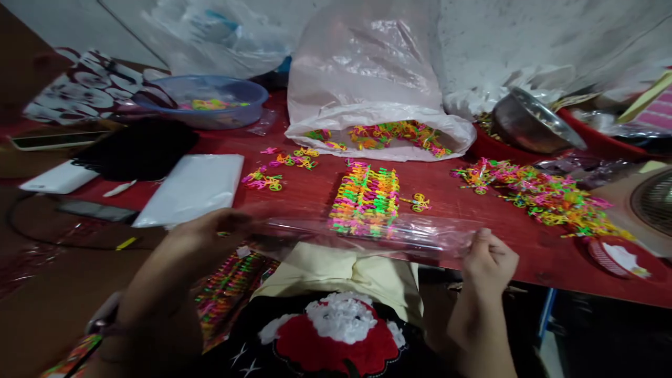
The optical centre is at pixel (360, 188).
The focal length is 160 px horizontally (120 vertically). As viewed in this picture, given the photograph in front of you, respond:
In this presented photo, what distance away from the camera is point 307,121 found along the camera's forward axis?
0.479 metres

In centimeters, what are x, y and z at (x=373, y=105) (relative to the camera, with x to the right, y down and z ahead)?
(3.4, -28.9, 43.1)

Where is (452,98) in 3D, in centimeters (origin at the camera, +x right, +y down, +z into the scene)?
(48.7, -62.8, 86.9)

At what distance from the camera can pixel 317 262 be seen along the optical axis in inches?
15.55

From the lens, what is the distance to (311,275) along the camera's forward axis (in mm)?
377

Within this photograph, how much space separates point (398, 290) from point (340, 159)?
1.690ft

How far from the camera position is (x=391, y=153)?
2.060 ft

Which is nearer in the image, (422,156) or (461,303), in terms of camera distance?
(461,303)

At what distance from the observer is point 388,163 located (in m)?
0.599

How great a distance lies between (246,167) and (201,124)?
0.851 feet

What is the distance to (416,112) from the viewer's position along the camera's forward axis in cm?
42.9

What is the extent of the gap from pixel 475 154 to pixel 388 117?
445mm

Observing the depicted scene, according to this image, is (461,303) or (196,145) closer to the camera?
(461,303)

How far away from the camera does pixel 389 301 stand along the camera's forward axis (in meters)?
0.379

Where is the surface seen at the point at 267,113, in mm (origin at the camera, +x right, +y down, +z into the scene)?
(-390, -415, 690)

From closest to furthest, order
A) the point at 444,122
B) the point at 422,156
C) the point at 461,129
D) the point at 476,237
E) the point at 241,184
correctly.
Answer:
the point at 476,237 < the point at 241,184 < the point at 444,122 < the point at 461,129 < the point at 422,156

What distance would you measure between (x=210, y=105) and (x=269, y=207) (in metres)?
0.674

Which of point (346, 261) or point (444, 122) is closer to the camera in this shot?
point (346, 261)

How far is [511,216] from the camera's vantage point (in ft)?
1.661

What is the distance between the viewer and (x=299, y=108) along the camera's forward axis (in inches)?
22.76

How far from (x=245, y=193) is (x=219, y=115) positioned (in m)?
0.385

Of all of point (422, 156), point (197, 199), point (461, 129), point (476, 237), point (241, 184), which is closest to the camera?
point (476, 237)

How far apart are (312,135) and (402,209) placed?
1.548 ft
